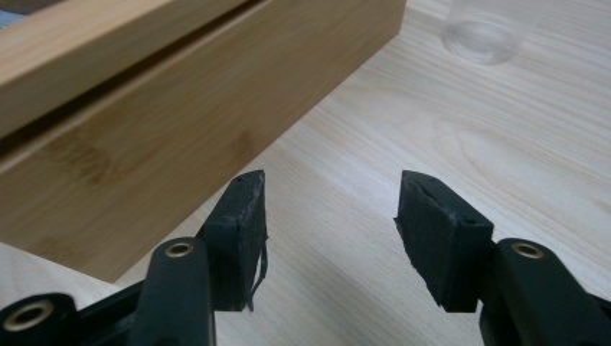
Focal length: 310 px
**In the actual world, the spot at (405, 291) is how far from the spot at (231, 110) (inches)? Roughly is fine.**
4 inches

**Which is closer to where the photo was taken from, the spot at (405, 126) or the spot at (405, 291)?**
the spot at (405, 291)

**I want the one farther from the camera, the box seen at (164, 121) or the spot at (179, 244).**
the box seen at (164, 121)

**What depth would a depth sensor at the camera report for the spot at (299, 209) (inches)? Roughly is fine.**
6 inches

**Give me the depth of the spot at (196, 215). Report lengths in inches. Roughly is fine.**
6 inches

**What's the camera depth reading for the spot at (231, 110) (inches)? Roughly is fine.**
5 inches

